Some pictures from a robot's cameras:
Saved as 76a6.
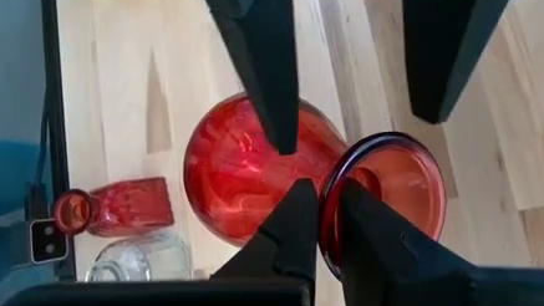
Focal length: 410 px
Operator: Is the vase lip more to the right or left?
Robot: right
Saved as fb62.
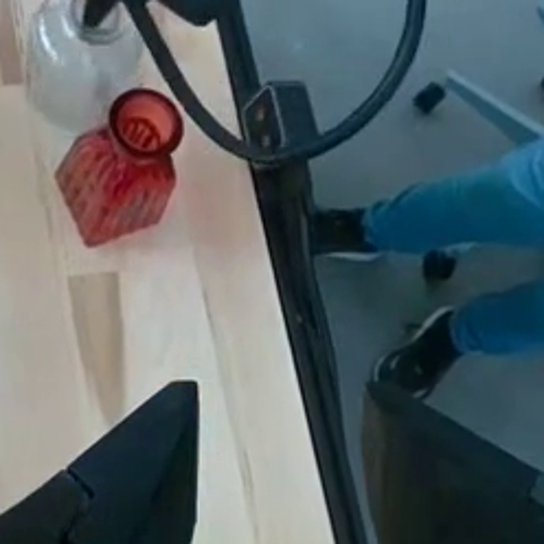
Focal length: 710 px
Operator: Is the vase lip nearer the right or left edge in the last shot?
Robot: left
